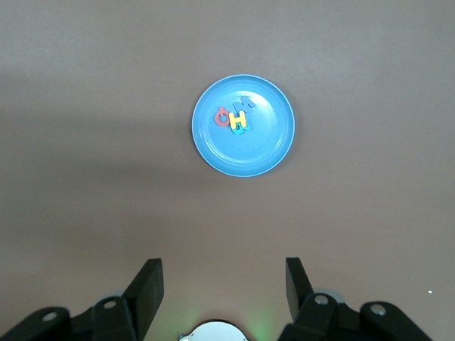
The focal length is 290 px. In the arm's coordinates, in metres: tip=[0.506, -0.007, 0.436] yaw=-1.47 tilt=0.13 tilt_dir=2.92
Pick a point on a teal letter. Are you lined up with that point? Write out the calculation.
Teal letter: pixel (240, 130)
Spot straight below the gripper: (244, 140)
Offset right in the image ≈ -0.007 m
Offset up in the image ≈ 0.022 m
Image right, in the arm's axes = (cos(yaw), sin(yaw)) = (cos(-1.47), sin(-1.47)) = (0.101, -0.995)
Image up, in the arm's axes = (-sin(yaw), cos(yaw)) = (0.995, 0.101)
Move = offset right × image right + offset up × image up = -0.007 × (0.101, -0.995) + 0.022 × (0.995, 0.101) = (0.021, 0.009) m
Target = tip + move = (0.506, -0.007) + (0.021, 0.009) = (0.527, 0.002) m
Length of the move = √(0.021² + 0.009²) = 0.023 m
Lined up (within 0.02 m)? 0.023 ≥ 0.02, so no
